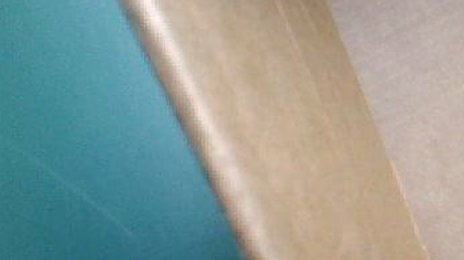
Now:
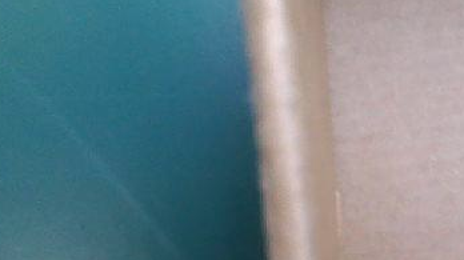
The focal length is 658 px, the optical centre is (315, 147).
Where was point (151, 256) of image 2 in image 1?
[92, 214]
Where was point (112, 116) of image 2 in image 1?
[57, 144]
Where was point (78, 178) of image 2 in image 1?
[43, 180]
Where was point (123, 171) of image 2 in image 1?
[68, 171]
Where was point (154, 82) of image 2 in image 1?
[76, 121]
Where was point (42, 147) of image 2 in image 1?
[20, 168]
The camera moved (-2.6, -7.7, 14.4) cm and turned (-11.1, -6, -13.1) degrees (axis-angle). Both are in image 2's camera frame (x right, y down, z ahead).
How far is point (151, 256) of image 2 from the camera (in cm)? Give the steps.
Same point in image 1: (92, 214)
Lens distortion: small
With the camera's turn undone = (92, 214) rotated by (11.1, 6, 13.1) degrees = (170, 44)
Parallax in y = 44 - 256 = -212 px
Pixels from centre = 44 - 147 = -103 px
Depth = (focal length * move down - pixels from centre * move ahead) / parallax = (658 * (-7.7) - (-103) * 14.4) / (-212) = (-5066.6 - (-1483.2)) / (-212) = -3583.4 / (-212) = 16.9 cm
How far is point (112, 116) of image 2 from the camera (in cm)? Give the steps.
Same point in image 1: (57, 144)
Lens distortion: small
With the camera's turn undone = (57, 144) rotated by (11.1, 6, 13.1) degrees = (149, -33)
Parallax in y = -33 - 116 = -149 px
Pixels from centre = -33 - 147 = -180 px
Depth = (focal length * move down - pixels from centre * move ahead) / parallax = (658 * (-7.7) - (-180) * 14.4) / (-149) = (-5066.6 - (-2592)) / (-149) = -2474.6 / (-149) = 16.6 cm
